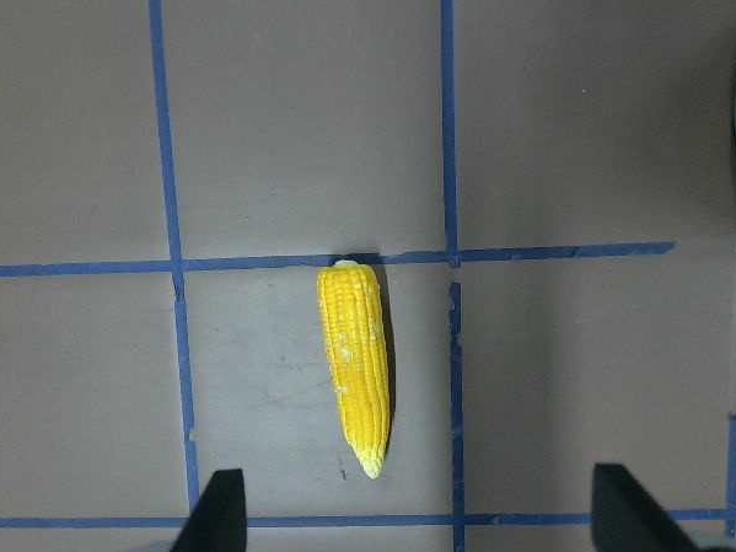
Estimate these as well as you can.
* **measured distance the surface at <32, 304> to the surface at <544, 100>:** 48 centimeters.
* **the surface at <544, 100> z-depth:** 47 centimeters.
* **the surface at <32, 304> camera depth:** 51 centimeters.
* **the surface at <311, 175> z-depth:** 48 centimeters.
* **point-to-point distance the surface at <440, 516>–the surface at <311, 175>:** 33 centimeters.
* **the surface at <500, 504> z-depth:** 51 centimeters.
